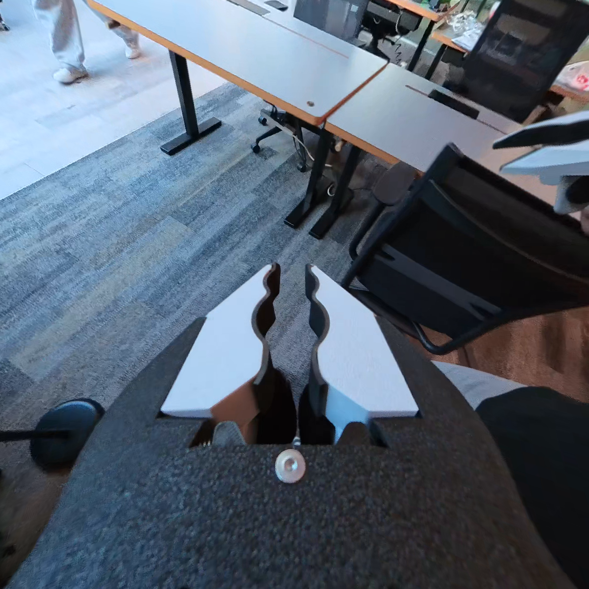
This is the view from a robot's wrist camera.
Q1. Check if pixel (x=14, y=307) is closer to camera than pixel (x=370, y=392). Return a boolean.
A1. False

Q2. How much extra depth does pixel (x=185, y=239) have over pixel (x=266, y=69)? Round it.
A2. About 0.43 meters

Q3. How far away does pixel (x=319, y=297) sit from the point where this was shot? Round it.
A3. About 0.11 meters

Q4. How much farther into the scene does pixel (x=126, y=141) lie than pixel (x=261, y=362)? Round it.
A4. About 1.67 meters

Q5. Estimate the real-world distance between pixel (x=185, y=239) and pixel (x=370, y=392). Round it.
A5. About 1.60 meters

